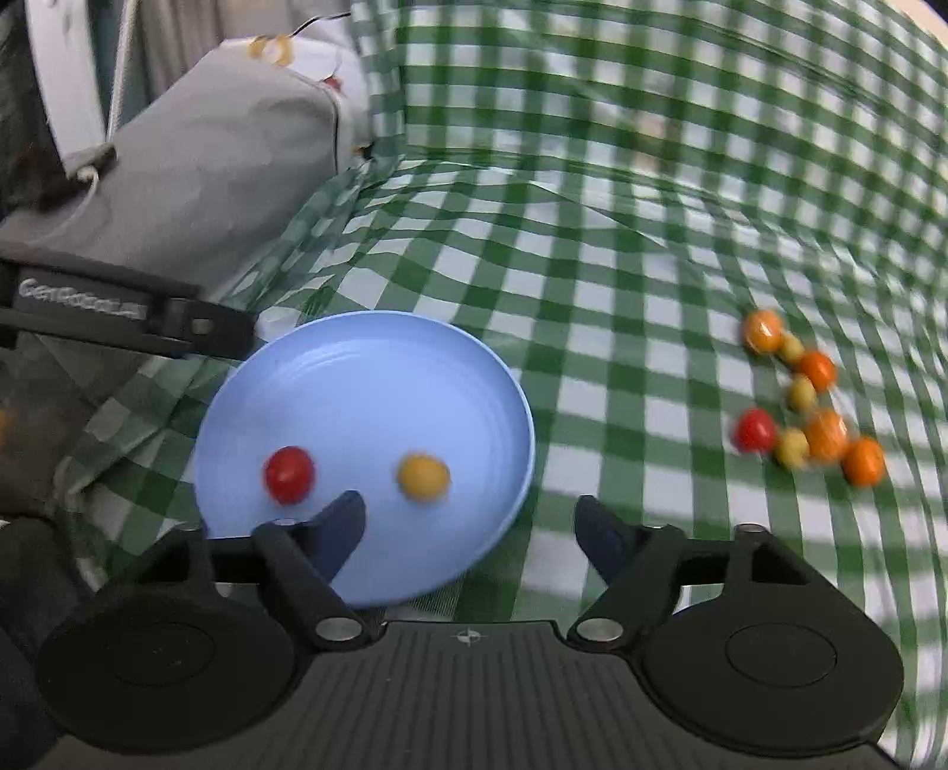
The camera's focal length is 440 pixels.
How wide is the yellow fruit @ column 422, row 475, for grasping purposes? Report lengths in centimetres. Digits only.
Answer:
2.9
Depth comparison between the green checked cloth @ column 593, row 267 and the yellow fruit @ column 422, row 475: which is farther?
Answer:
green checked cloth
What depth does the camera see the red tomato @ column 289, row 474 at? Report lengths in centimetres. Digits only.
Answer:
21.9
